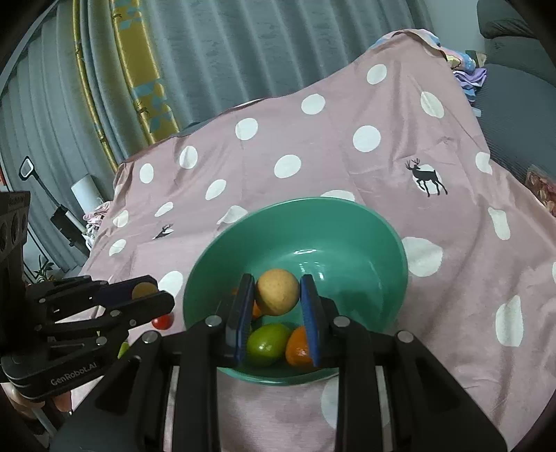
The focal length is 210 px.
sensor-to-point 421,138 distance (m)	0.35
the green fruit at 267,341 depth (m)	0.17
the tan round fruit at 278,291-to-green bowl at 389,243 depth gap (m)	0.07
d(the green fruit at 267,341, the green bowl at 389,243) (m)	0.14
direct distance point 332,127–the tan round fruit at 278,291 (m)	0.48
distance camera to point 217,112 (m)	0.90
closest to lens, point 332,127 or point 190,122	point 332,127
